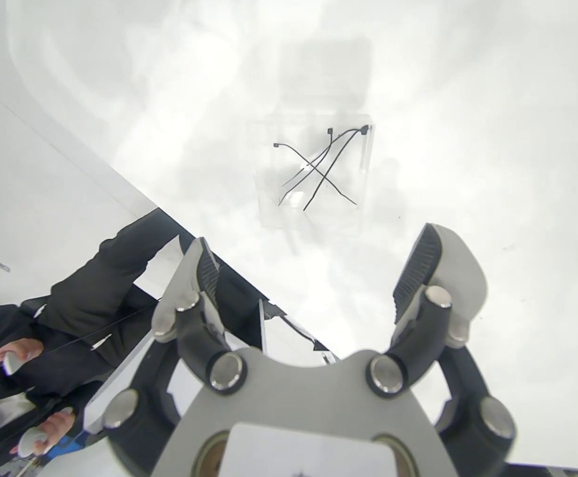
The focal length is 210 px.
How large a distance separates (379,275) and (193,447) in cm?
23.2

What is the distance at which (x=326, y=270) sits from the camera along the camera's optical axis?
26.3 centimetres

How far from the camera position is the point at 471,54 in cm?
11.9

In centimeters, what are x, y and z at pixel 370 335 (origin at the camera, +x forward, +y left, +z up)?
(31.3, -12.3, -14.4)

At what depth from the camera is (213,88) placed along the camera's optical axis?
18.0 centimetres

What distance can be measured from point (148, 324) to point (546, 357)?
108.7 centimetres

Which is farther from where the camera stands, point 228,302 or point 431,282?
point 228,302

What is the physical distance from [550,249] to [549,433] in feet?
1.301

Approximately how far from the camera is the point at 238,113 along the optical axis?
186mm

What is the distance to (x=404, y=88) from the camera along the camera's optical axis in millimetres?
140

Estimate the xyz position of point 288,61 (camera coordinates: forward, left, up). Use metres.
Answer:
(0.152, 0.000, 0.136)

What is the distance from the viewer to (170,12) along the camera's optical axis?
0.158 meters

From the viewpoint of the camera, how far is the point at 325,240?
0.238m

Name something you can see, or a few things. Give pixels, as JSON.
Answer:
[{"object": "shallow clear tray", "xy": [280, 212]}]

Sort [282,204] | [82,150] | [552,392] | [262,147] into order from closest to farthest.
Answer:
[262,147] → [282,204] → [552,392] → [82,150]

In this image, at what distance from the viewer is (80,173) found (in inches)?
48.69

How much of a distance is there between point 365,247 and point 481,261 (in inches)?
4.49

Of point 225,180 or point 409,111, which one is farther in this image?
point 225,180
